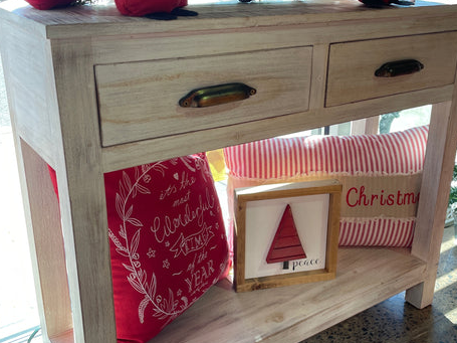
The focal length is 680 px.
Q1. Which is closer: the red and white striped pillow at (340, 167), the table lower shelf at (247, 329)?
A1. The table lower shelf

Q2. How far into the scene is the wooden drawer front at (175, 79), counting from the camera?
A2. Roughly 1.21 m

Q3. Quick one: depth of the point at (330, 296)?
A3. Roughly 1.65 m

Q4. How do the point at (190, 321) and the point at (184, 121) compare, which is closer to the camera?
A4. The point at (184, 121)

Q5. Guess how far the point at (327, 55) is from the lens.
A5. Roughly 1.39 m

Q6. dist the table lower shelf at (247, 329) to the point at (184, 121)?
A6. Roughly 0.54 m

